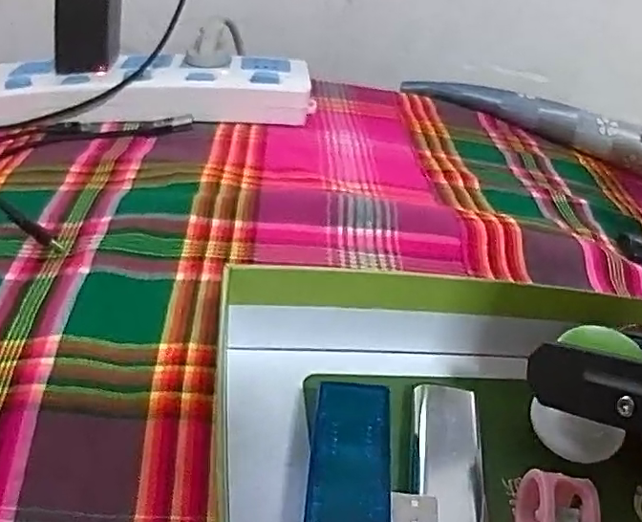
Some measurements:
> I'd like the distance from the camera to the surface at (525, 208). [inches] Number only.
13.2
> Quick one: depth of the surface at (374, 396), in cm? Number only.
16.6
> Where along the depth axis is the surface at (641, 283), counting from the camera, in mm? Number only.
283
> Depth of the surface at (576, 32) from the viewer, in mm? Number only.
572
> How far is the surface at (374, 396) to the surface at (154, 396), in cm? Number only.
6.9
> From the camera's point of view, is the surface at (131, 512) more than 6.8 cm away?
yes
